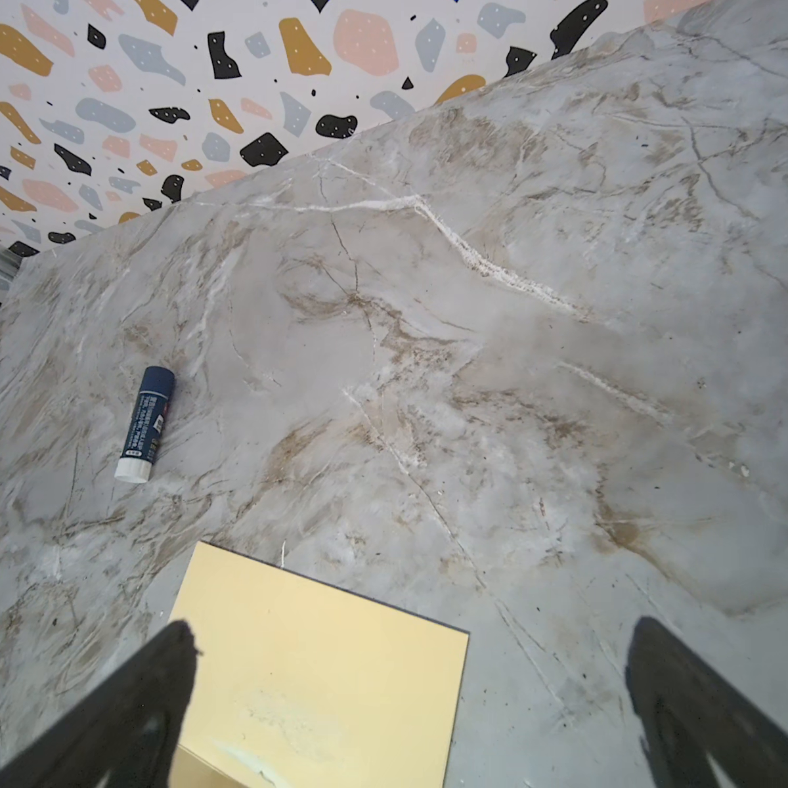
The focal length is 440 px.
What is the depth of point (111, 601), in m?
0.354
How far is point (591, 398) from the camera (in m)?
0.261
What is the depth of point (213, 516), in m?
0.344
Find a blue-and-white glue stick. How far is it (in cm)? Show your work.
Pixel: (135, 463)
Edge pixels: (130, 482), (163, 367)
Size in the image = √((163 - 130)² + (482 - 367)²) = 120 px
Physical size ≈ 10.0 cm
Distance = focal length × physical size / size in the image = 440 × 10.0 / 120 = 36.7 cm
